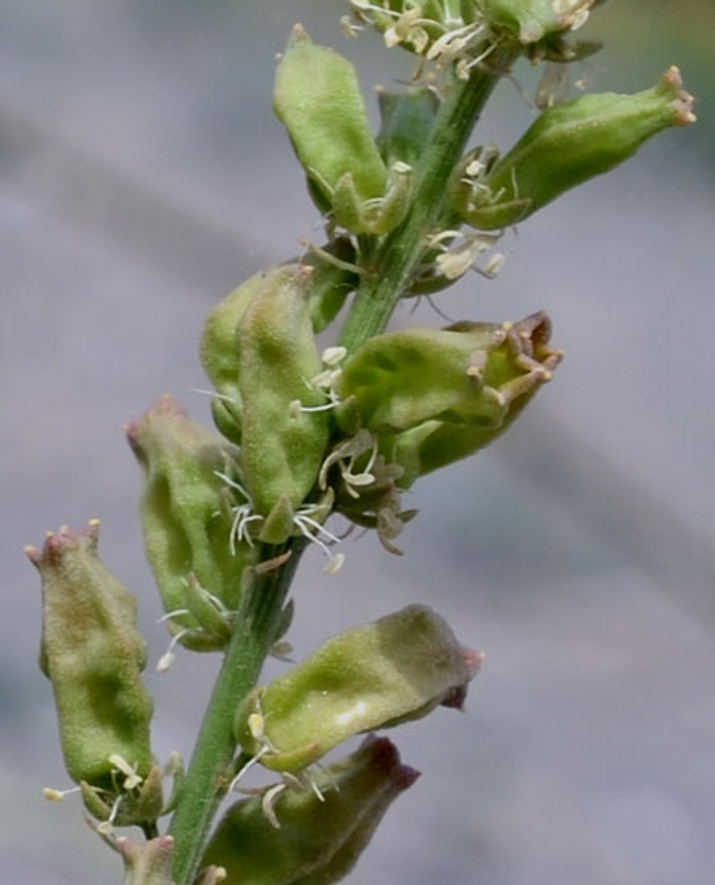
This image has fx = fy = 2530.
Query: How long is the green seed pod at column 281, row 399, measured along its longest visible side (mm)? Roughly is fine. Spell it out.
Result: Eleven millimetres
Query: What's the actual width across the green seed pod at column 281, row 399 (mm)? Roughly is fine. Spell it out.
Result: Three millimetres
